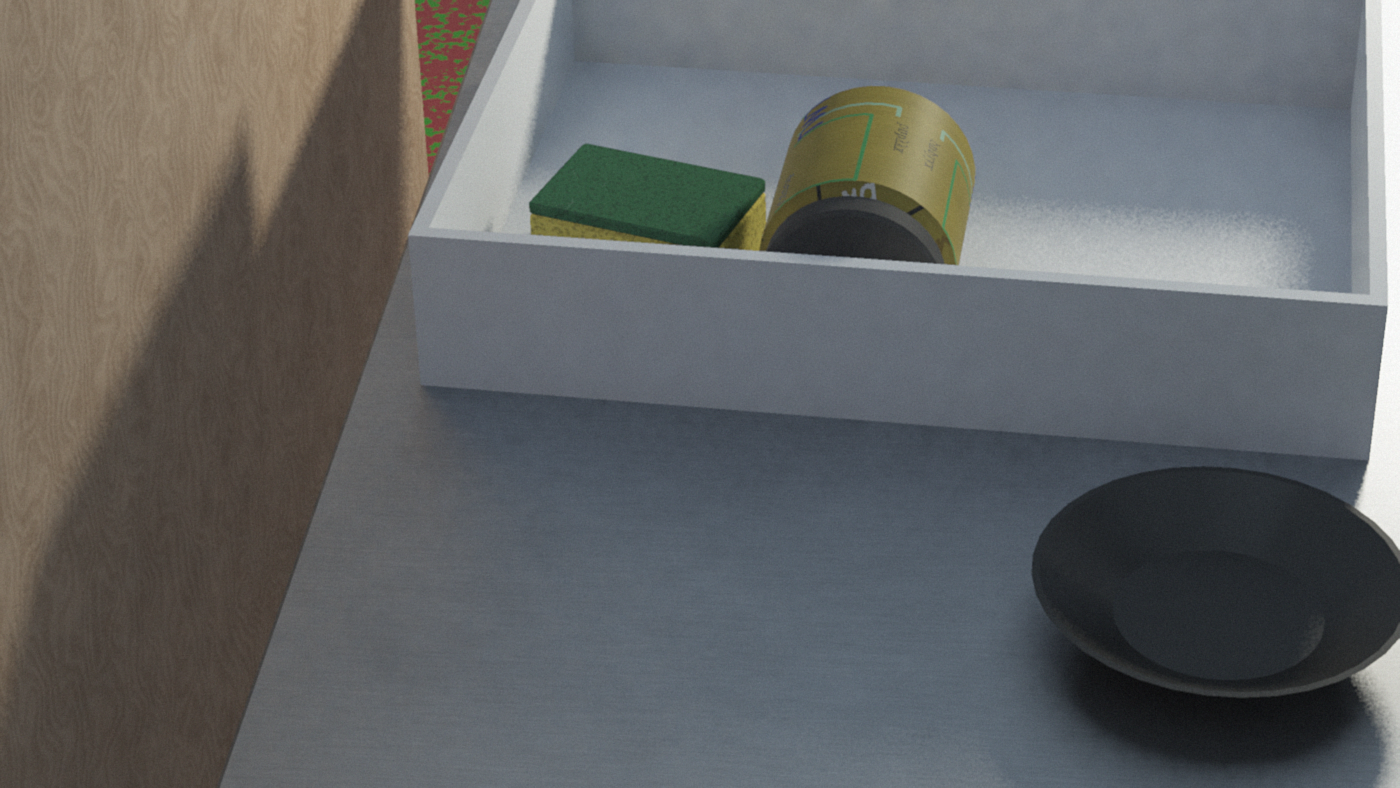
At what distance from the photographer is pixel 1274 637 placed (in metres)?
1.17

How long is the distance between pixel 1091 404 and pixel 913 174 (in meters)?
0.12

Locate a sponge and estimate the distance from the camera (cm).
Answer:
(649, 202), 138.0 cm

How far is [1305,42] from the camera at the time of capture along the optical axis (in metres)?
1.49

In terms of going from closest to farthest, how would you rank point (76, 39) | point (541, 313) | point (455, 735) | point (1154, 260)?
1. point (455, 735)
2. point (76, 39)
3. point (541, 313)
4. point (1154, 260)

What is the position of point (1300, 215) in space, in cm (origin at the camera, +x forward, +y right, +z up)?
(142.6, 27.6, 8.2)

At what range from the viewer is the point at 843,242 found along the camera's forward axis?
128.7 centimetres

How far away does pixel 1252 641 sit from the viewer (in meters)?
1.17

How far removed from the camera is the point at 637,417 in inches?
51.44

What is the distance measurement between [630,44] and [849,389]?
32.8 centimetres

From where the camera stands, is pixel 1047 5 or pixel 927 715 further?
pixel 1047 5

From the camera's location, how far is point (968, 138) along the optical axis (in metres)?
1.49

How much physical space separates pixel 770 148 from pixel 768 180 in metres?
0.03

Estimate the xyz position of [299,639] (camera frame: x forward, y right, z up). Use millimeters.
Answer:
(1187, -153, -94)

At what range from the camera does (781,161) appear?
4.847ft

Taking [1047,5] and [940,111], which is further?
[1047,5]

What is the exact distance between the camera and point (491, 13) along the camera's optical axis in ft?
5.31

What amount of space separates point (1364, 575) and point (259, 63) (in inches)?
24.44
